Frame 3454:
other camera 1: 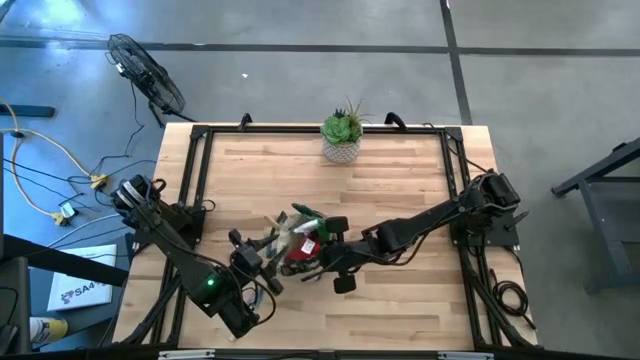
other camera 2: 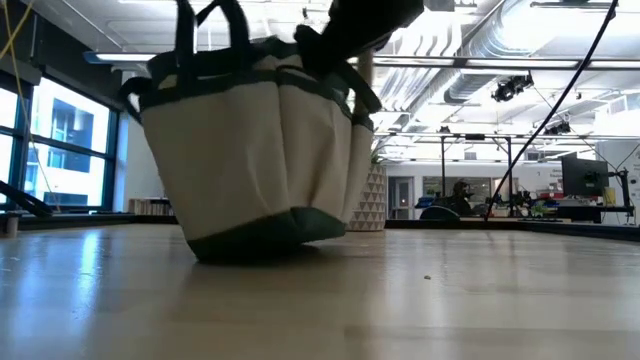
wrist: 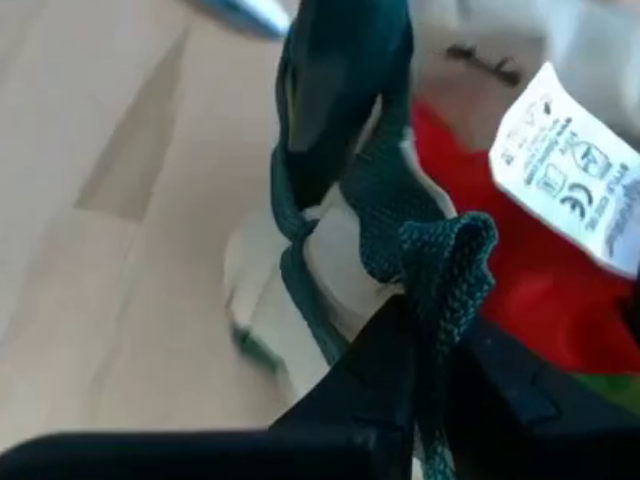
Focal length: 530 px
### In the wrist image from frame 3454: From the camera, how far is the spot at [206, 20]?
roughly 11.5 inches

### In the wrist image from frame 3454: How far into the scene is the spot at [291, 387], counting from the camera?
roughly 9.3 inches

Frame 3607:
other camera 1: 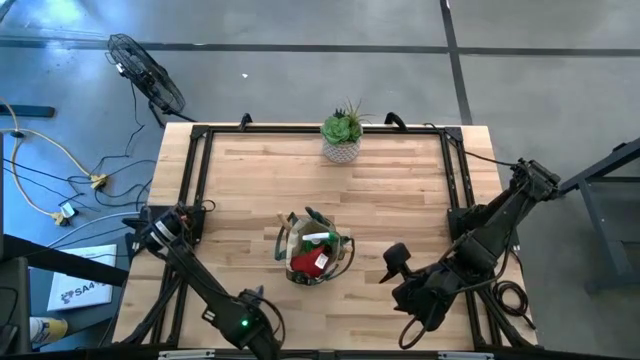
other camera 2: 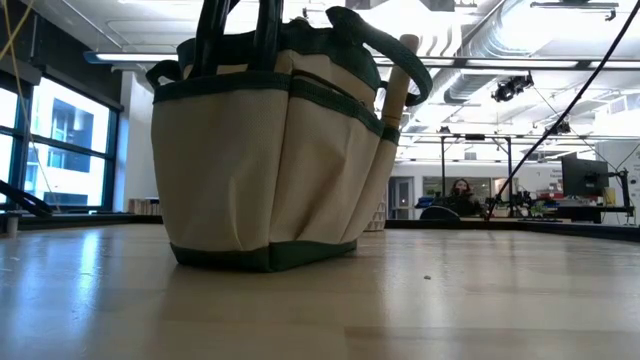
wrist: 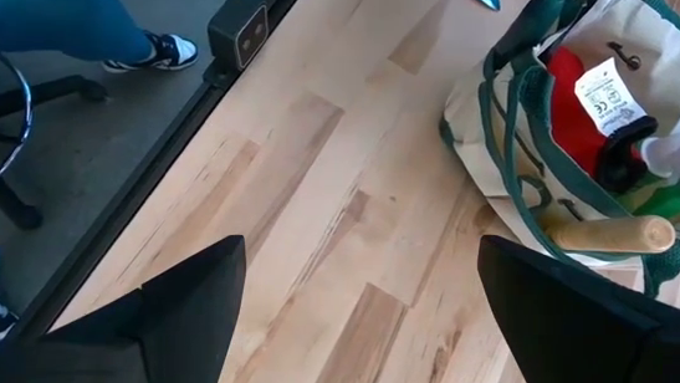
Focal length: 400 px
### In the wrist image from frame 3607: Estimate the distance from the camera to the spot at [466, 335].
roughly 13.3 inches

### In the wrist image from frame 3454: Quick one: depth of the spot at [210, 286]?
roughly 9.7 inches

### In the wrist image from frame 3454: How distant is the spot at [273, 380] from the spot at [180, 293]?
roughly 2.3 inches

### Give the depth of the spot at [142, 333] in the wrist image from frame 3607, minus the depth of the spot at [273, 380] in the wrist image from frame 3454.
-7.0 inches

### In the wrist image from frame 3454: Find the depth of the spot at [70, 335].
roughly 9.2 inches

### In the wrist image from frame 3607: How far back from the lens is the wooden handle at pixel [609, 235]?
roughly 8.4 inches

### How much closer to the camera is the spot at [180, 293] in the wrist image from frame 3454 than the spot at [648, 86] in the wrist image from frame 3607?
1.8 inches

